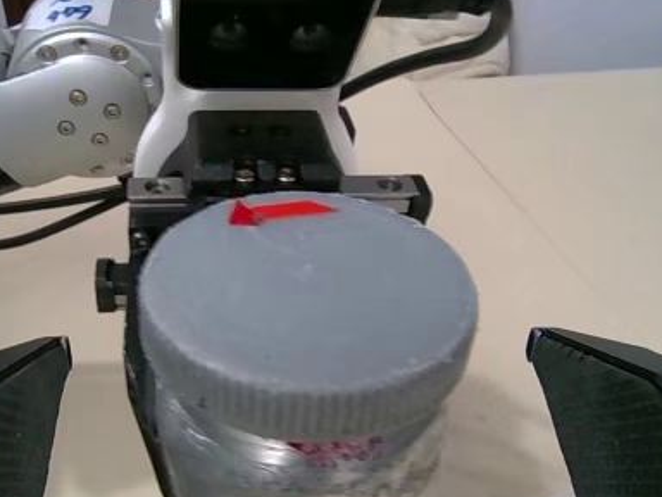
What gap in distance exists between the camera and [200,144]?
0.170 metres

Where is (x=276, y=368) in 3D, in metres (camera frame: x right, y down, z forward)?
(-0.007, 0.014, 0.079)

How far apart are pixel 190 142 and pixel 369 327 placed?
0.342 ft

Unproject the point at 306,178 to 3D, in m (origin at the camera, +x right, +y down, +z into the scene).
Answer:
(-0.007, -0.017, 0.167)

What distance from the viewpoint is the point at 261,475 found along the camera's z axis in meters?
0.085

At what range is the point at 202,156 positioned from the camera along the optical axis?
16.7cm

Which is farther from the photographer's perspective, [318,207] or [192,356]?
[318,207]

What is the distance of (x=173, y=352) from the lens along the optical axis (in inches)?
3.27

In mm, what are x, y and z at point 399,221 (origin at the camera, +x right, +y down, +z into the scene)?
(10, -4, 106)

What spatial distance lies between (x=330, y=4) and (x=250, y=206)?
0.060m

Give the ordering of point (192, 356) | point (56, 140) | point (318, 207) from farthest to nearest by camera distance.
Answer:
point (56, 140) → point (318, 207) → point (192, 356)

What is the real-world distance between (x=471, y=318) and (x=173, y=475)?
0.162 ft

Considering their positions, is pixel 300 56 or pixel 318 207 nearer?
pixel 318 207

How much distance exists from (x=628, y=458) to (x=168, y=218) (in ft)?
0.368

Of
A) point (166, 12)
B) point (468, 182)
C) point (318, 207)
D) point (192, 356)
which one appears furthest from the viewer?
point (468, 182)

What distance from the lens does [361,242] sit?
0.328 ft

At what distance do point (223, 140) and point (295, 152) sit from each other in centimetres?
1.8

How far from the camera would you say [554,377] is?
0.324 feet

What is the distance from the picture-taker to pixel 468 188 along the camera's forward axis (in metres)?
0.569

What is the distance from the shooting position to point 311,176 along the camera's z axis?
167mm

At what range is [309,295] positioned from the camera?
0.293 ft

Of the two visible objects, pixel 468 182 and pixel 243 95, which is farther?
pixel 468 182

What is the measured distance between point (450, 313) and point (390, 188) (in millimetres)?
91
